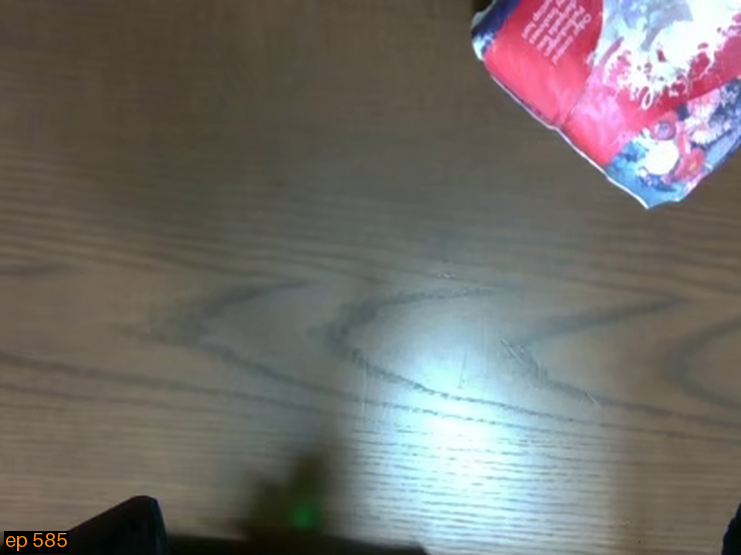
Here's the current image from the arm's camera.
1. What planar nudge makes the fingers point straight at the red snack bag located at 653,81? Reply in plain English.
Go 92 mm to the right and 56 mm up.
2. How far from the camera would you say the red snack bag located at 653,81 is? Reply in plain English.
It's 249 mm away.
